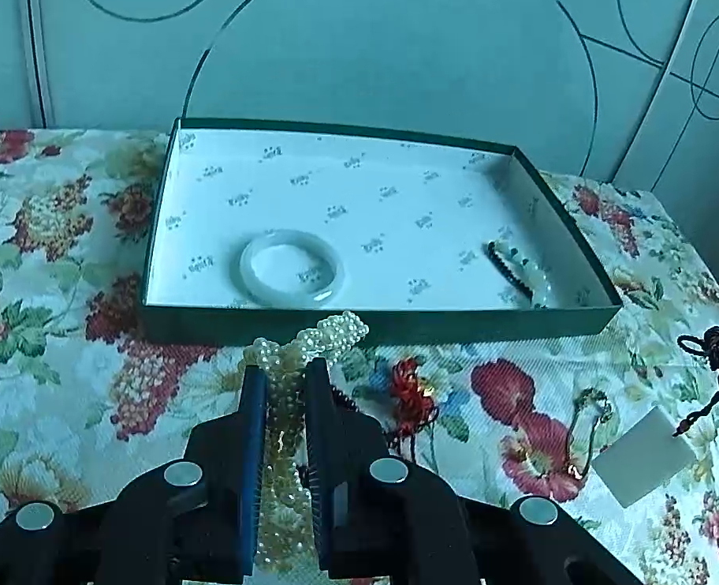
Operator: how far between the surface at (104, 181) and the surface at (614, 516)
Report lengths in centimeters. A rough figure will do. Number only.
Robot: 44
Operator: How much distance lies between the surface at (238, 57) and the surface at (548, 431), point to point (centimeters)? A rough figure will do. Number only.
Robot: 41
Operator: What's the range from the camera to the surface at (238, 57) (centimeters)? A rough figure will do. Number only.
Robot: 41
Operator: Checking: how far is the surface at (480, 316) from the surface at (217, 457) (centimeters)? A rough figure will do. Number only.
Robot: 23
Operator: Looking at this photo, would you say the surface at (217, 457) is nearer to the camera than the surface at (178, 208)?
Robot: Yes.
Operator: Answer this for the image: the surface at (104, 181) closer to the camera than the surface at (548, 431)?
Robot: No.
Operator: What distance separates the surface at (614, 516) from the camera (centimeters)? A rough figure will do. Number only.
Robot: 25
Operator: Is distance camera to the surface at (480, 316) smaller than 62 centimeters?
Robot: Yes.
